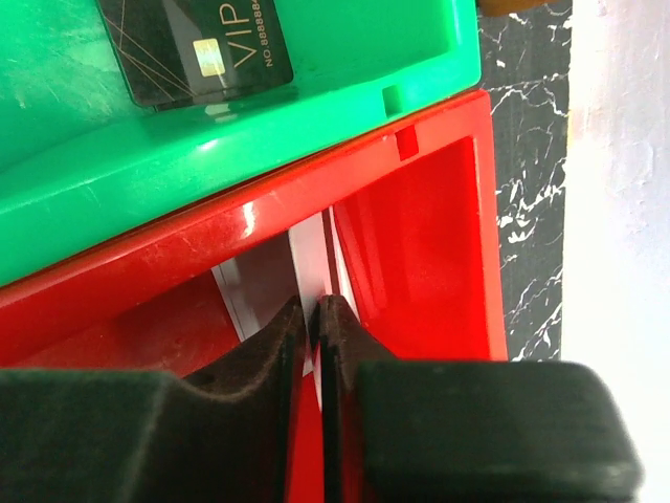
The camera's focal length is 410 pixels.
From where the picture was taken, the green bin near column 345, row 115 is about 9 cm away.
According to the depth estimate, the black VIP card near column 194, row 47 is 13 cm from the camera.
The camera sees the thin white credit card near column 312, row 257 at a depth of 14 cm.
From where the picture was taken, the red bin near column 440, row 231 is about 14 cm away.
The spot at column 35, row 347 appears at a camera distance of 6 cm.
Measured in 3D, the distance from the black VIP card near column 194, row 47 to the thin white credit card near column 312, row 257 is 8 cm.
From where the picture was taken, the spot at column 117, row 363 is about 14 cm away.
